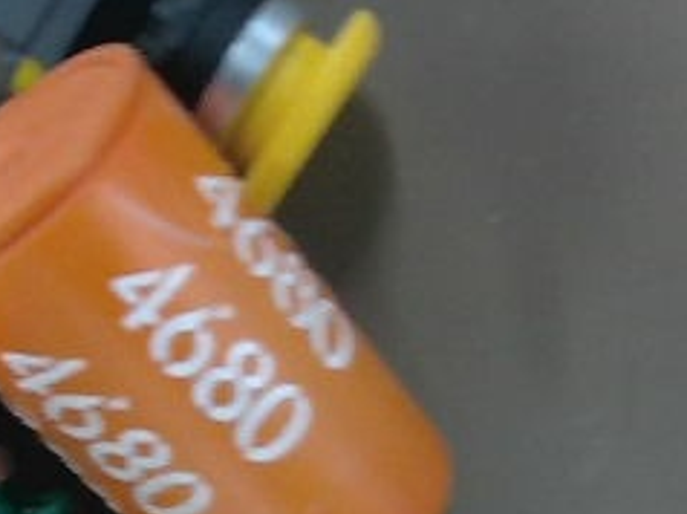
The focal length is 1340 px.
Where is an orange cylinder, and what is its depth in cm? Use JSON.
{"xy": [168, 382], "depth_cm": 17.2}
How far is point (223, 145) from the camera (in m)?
0.196
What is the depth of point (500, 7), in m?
0.230
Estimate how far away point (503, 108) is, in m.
0.232
